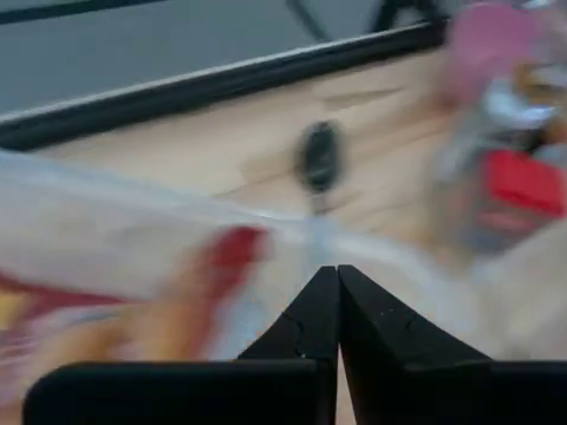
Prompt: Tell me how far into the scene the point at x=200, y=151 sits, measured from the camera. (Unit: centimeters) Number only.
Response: 35.2

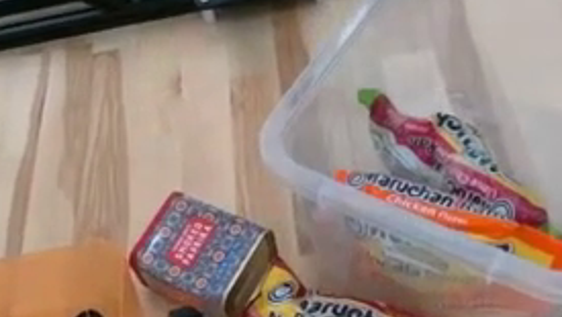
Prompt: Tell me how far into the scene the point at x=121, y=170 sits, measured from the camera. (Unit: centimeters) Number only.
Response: 55.6

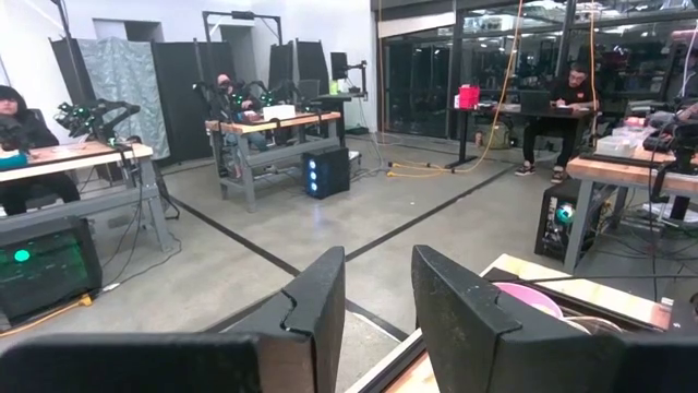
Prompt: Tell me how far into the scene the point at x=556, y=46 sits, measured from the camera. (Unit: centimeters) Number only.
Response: 442.1

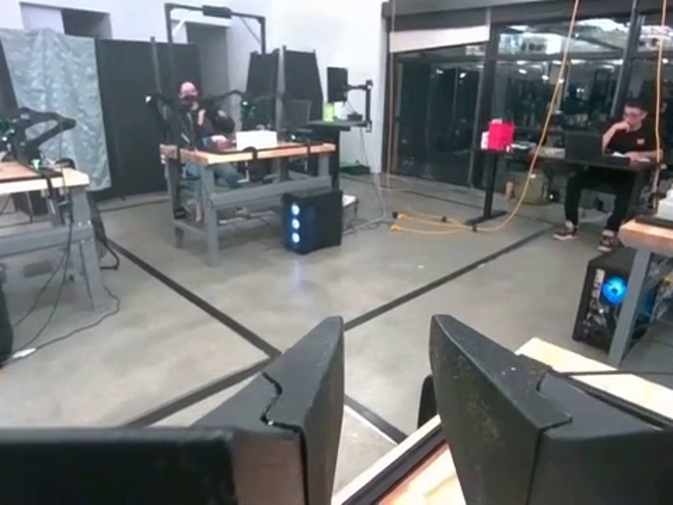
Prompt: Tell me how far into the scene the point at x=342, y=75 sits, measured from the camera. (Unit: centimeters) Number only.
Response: 498.0

